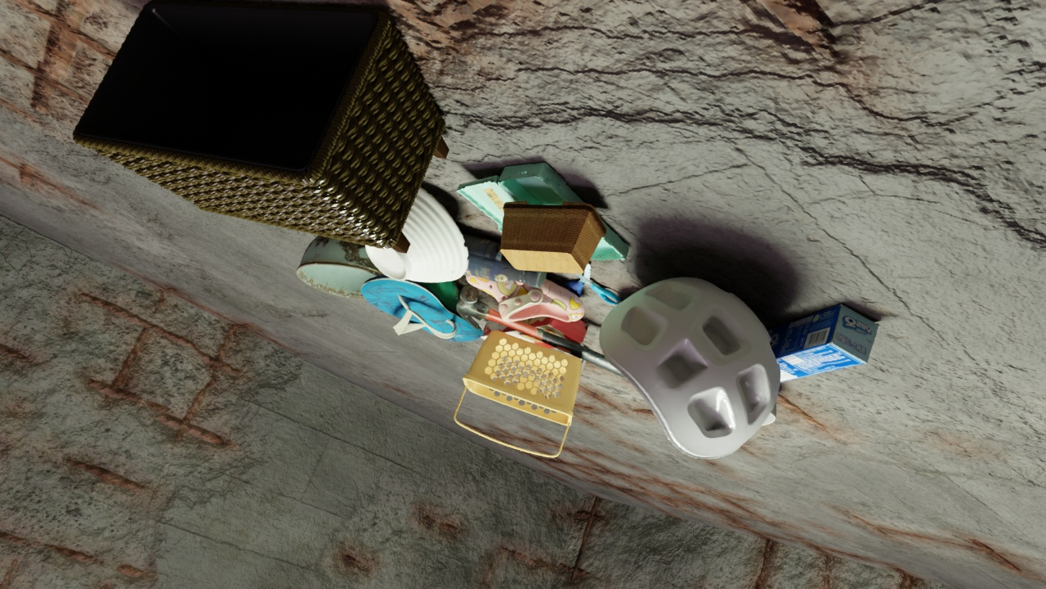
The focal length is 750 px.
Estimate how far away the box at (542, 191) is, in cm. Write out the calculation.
Edges: (458, 187), (627, 254)
Actual size ≈ 22.0 cm
Apparent size = sqrt((627 - 458)^2 + (254 - 187)^2) = 182 px
Depth = focal length * actual size / apparent size = 750 * 22.0 / 182 = 90.7 cm
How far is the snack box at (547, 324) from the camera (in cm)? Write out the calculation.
Edges: (484, 332), (587, 328)
Actual size ≈ 18.6 cm
Apparent size = sqrt((587 - 484)^2 + (332 - 328)^2) = 103 px
Depth = focal length * actual size / apparent size = 750 * 18.6 / 103 = 135.4 cm
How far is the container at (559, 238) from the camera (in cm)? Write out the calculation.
Edges: (501, 235), (604, 235)
Actual size ≈ 11.7 cm
Apparent size = 604 - 501 = 103 px
Depth = focal length * actual size / apparent size = 750 * 11.7 / 103 = 85.2 cm
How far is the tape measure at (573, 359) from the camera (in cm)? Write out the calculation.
Edges: (554, 348), (584, 365)
Actual size ≈ 6.2 cm
Apparent size = sqrt((584 - 554)^2 + (365 - 348)^2) = 34 px
Depth = focal length * actual size / apparent size = 750 * 6.2 / 34 = 136.8 cm
